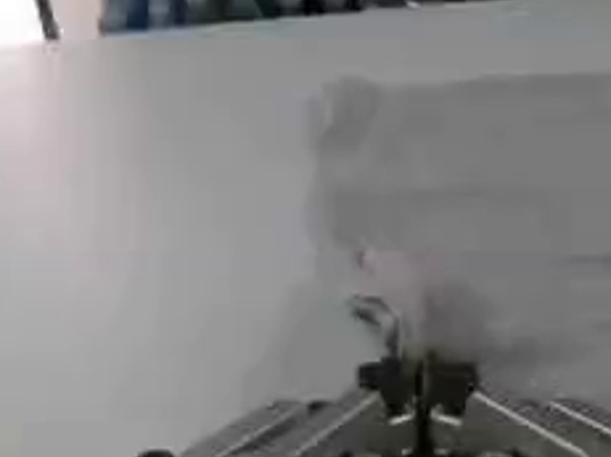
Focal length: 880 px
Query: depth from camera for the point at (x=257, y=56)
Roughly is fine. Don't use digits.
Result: fifty-nine centimetres
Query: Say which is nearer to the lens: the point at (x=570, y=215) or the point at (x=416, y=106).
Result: the point at (x=570, y=215)
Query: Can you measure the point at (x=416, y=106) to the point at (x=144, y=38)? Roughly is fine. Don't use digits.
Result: twenty-five centimetres
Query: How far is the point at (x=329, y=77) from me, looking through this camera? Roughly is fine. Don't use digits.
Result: fifty-five centimetres
